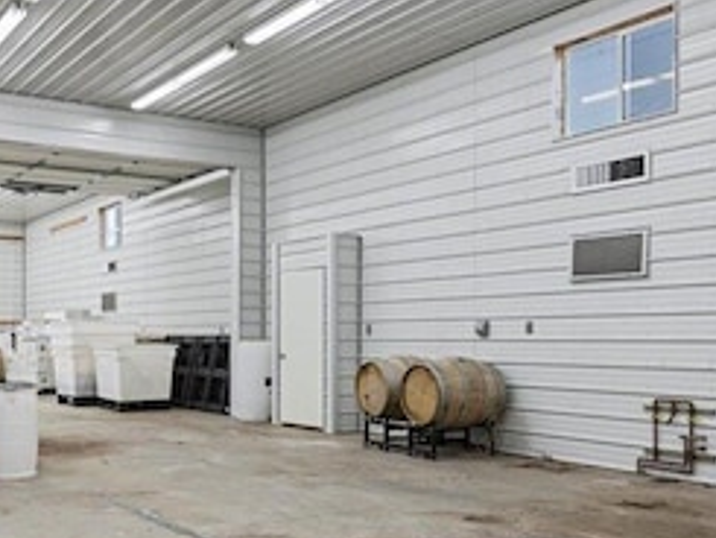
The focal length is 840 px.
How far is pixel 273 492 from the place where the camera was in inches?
262

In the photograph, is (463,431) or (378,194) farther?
(378,194)

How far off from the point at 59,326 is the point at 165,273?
7.36ft

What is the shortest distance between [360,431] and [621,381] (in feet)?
12.5

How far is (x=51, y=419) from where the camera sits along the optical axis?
12069mm

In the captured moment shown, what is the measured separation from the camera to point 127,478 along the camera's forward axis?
710cm

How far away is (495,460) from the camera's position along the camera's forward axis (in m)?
8.89

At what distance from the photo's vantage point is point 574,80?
9.22 meters

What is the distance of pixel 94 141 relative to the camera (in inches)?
466

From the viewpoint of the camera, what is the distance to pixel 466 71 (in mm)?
10235

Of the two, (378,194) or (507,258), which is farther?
(378,194)

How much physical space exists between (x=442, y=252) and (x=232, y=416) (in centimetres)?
436

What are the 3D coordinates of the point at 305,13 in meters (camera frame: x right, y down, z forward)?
(-0.61, -2.56, 8.96)

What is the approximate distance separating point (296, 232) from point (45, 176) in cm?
527

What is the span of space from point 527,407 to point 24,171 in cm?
941

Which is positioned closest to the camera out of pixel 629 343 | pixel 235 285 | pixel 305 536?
pixel 305 536

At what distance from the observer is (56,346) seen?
14.5 m

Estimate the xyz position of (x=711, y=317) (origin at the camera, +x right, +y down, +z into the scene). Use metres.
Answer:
(2.96, 0.47, 7.83)

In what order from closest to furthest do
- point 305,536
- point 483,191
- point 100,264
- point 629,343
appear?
point 305,536
point 629,343
point 483,191
point 100,264

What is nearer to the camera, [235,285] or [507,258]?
[507,258]

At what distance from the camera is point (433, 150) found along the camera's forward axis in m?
10.6

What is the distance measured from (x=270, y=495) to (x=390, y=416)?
117 inches

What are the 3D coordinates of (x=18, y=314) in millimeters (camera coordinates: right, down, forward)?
(-9142, 1209, 21517)
